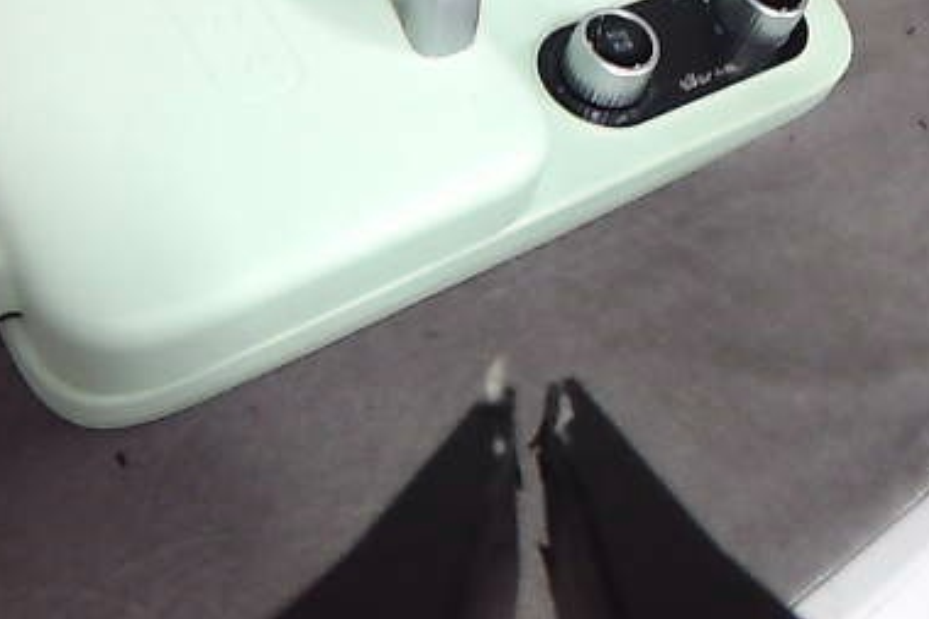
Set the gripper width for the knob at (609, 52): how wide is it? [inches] 1.3 inches.
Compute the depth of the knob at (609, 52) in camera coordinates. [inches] 16.0 inches.
